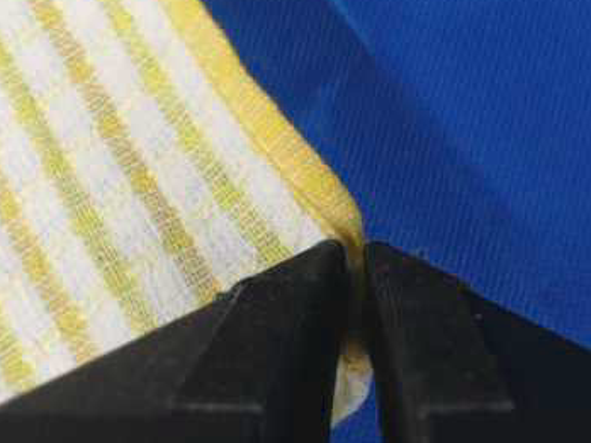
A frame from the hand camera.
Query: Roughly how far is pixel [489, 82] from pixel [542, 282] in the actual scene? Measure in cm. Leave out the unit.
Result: 4.2
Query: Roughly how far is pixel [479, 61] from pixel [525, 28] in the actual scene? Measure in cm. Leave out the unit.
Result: 1.3
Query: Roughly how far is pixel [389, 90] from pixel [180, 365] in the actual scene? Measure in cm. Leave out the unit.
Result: 12.9
